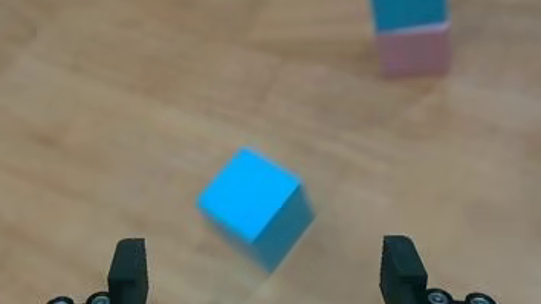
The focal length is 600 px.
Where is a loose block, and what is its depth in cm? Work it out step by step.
Pixel: (259, 202)
Endpoints: (219, 172), (300, 237)
Span in pixels = √((300 − 219)² + (237 − 172)²) = 104 px
Real span ≈ 4.2 cm
Depth = focal length × real span / span in pixels = 600 × 4.2 / 104 = 24.2 cm
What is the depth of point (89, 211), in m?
0.28
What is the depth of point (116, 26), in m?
0.36
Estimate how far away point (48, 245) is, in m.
0.28
